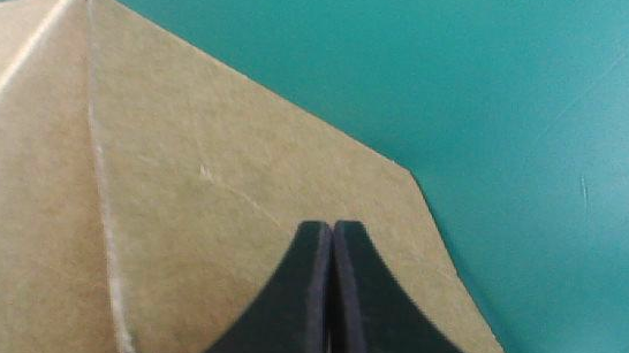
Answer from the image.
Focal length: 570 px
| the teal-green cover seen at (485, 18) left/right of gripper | right |
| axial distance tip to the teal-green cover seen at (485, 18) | 16.5 cm |
